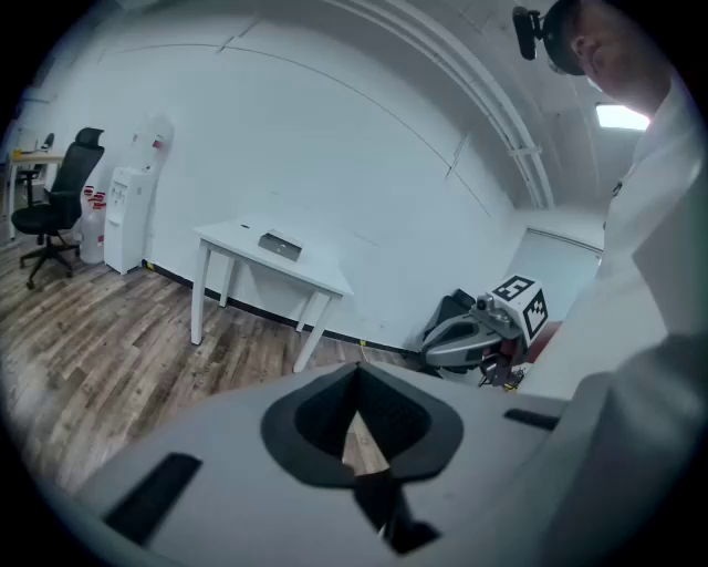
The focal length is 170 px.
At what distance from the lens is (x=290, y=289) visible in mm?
1291

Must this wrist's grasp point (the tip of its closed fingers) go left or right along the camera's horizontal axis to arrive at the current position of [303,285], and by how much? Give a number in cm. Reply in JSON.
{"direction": "left", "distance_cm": 24.1}

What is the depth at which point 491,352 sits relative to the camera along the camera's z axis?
178 mm

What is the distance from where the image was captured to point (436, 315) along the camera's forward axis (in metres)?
1.80

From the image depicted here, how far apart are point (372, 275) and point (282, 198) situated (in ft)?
2.96

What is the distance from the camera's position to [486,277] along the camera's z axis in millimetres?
1797

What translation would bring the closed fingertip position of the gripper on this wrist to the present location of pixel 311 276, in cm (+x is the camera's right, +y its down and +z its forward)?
(-21.1, -8.3, 64.5)

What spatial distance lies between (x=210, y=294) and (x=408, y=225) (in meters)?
1.71

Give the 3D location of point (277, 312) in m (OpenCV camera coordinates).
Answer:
(-0.663, 0.256, 1.327)

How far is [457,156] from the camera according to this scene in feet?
3.74

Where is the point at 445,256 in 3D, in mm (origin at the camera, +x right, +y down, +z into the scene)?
(880, -258, 1511)

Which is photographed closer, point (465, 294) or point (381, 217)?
point (381, 217)

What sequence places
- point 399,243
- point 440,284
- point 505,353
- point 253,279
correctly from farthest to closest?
1. point 440,284
2. point 399,243
3. point 253,279
4. point 505,353

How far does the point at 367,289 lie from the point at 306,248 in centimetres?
61.7

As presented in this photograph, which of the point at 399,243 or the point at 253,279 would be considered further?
the point at 399,243

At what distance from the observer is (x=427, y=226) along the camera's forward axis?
1346 mm

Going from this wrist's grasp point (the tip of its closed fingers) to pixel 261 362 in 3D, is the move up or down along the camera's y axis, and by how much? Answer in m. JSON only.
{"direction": "down", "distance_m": 0.473}

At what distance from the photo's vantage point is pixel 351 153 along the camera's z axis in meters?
0.99

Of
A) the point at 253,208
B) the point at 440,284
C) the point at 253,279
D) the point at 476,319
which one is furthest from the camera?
the point at 440,284

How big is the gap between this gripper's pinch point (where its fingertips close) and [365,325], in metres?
1.53

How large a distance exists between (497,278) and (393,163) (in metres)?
2.01

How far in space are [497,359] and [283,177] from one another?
1304 mm

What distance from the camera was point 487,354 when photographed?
0.587ft

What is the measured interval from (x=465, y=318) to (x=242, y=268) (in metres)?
1.38

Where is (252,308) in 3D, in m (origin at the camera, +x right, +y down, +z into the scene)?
(-0.848, 0.213, 1.247)

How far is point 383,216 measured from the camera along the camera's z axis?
1.23 m
